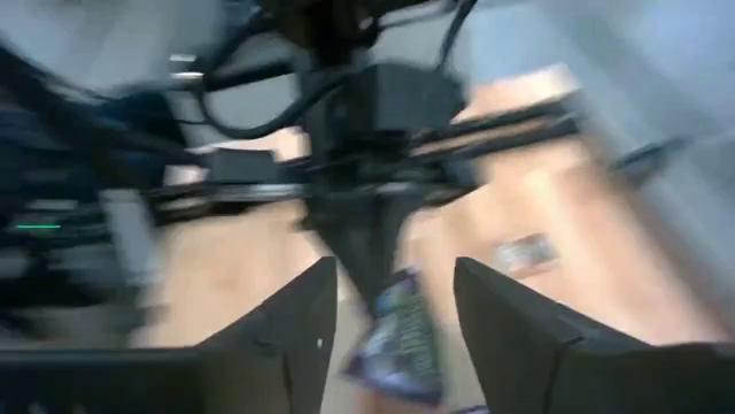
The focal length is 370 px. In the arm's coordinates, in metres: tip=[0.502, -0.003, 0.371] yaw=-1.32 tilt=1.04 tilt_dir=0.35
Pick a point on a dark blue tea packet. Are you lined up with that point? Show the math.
Dark blue tea packet: pixel (394, 363)
Where the gripper would land if lowered vertically: (416, 357)
Gap right in the picture ~ -0.011 m
Gap up in the picture ~ 0.001 m
Picture right, in the arm's axes = (cos(yaw), sin(yaw)) = (cos(-1.32), sin(-1.32)) = (0.248, -0.969)
Picture up, in the arm's axes = (-sin(yaw), cos(yaw)) = (0.969, 0.248)
Move = gap right * picture right + gap up * picture up = -0.011 * (0.248, -0.969) + 0.001 * (0.969, 0.248) = (-0.002, 0.011) m
Goal = tip + move = (0.502, -0.003) + (-0.002, 0.011) = (0.500, 0.008) m
Length of the move = sqrt((-0.002)**2 + 0.011**2) = 0.011 m
Lined up (within 0.02 m)? 0.011 < 0.02, so yes
